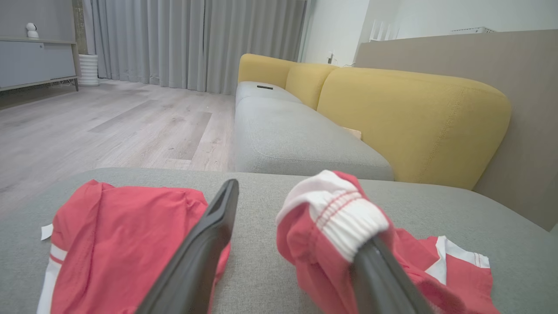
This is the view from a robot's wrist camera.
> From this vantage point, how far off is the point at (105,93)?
2.33 metres
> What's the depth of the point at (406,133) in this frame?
0.81 metres
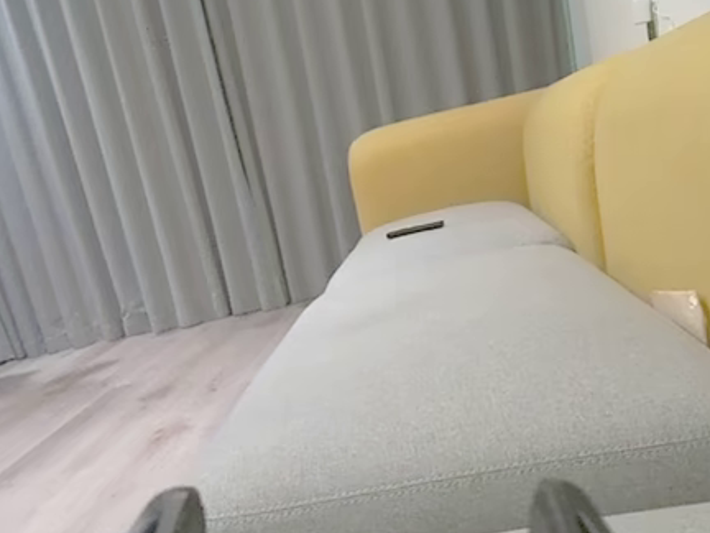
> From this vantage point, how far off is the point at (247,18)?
3.88 metres
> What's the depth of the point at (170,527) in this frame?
0.09 metres
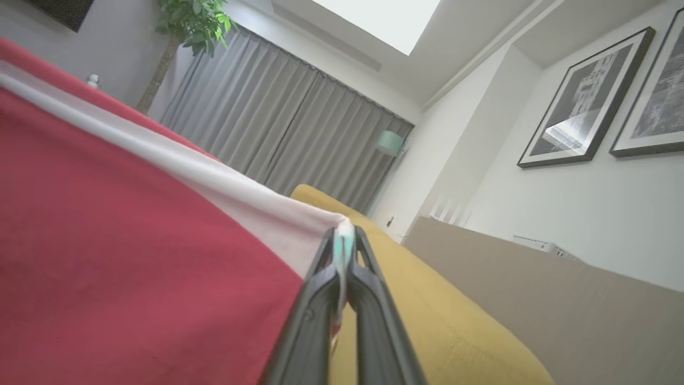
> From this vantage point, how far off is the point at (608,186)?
0.91 metres
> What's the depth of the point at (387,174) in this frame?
3.76 metres
